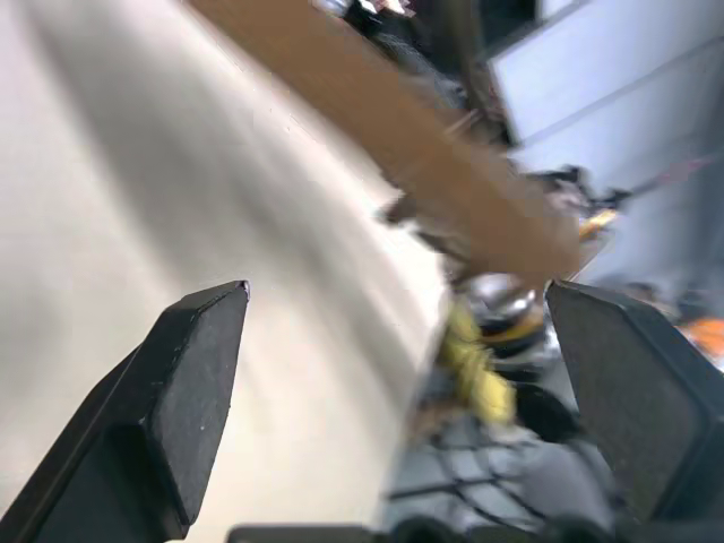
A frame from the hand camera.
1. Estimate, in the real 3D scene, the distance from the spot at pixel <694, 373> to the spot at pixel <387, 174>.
15.0cm
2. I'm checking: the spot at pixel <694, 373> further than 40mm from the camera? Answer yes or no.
Yes
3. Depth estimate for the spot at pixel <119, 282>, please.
16.2cm
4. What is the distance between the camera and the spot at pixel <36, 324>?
13.2cm
